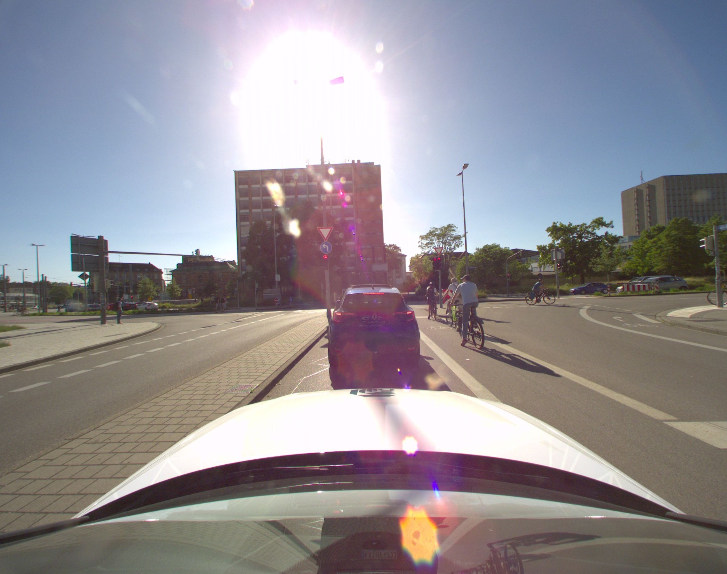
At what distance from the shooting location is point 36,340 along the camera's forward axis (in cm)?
1211

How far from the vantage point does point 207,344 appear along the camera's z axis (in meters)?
8.18

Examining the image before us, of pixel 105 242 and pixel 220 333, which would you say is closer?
pixel 220 333

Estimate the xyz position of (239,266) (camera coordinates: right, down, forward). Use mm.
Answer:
(-37667, -5338, 79176)

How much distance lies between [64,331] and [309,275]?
37.3 meters

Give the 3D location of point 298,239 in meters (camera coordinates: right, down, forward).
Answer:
(-13.09, -8.35, 50.58)

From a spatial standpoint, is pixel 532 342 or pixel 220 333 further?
pixel 220 333

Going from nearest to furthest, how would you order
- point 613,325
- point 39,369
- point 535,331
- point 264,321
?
point 39,369 → point 535,331 → point 613,325 → point 264,321

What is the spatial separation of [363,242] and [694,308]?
2803 inches

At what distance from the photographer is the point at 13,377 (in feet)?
18.9

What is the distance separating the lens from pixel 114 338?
10.5m

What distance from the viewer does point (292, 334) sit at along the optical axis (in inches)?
338

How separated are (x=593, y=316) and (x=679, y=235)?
5503 cm

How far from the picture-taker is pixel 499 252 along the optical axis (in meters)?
41.7

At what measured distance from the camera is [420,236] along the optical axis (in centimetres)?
6821

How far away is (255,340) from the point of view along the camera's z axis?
8285 mm

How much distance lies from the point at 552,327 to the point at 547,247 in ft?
153

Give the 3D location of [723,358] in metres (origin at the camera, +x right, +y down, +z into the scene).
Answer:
(6.86, 1.40, 5.26)

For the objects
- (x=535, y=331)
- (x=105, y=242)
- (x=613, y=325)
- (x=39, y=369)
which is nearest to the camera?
(x=39, y=369)

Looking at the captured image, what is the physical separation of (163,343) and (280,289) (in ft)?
163

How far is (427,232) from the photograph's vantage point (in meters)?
66.8

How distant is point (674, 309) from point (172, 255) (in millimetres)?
33461

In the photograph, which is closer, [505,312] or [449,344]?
[449,344]
